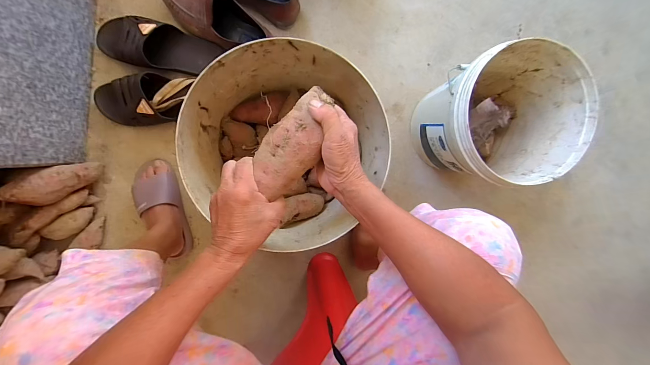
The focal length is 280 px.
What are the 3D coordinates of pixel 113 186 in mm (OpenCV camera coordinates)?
(-507, 10, 675)

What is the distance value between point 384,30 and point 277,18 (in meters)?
0.268

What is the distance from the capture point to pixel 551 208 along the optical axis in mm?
773

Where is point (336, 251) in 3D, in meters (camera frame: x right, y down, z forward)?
(0.030, 0.185, 0.753)

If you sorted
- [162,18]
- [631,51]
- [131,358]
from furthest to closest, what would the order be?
[631,51] → [162,18] → [131,358]

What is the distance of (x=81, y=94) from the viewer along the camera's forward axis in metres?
0.621

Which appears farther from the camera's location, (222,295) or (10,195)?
(222,295)

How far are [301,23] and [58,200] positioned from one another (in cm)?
65.4

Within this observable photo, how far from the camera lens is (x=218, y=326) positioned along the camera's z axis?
0.737 metres

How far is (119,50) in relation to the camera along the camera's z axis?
612 millimetres

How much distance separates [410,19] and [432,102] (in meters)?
0.243

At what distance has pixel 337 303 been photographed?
0.570 meters

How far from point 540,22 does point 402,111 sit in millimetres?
436

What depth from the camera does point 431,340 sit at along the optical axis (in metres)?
0.329

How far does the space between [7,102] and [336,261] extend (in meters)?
0.700

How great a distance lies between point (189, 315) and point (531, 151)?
0.703 meters

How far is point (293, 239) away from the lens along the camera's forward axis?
0.469 meters

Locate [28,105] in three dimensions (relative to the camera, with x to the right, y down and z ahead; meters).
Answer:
(-0.528, -0.137, 0.502)

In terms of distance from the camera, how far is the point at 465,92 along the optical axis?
48.7cm

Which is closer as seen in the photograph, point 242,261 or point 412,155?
point 242,261

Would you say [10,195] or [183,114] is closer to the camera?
[183,114]

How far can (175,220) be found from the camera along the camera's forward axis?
634 mm

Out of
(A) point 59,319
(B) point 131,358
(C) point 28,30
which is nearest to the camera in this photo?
(B) point 131,358
